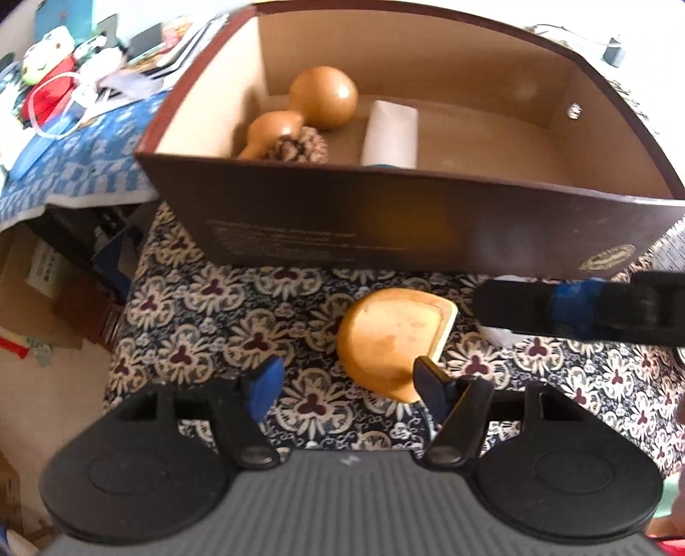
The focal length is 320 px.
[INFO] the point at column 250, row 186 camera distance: 4.5 inches.
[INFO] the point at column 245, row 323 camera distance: 7.3 inches.
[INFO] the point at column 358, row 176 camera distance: 4.1 inches.
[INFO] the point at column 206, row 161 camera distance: 4.0 inches.
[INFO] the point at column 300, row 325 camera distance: 7.3 inches.
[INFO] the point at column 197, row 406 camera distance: 3.3 inches.
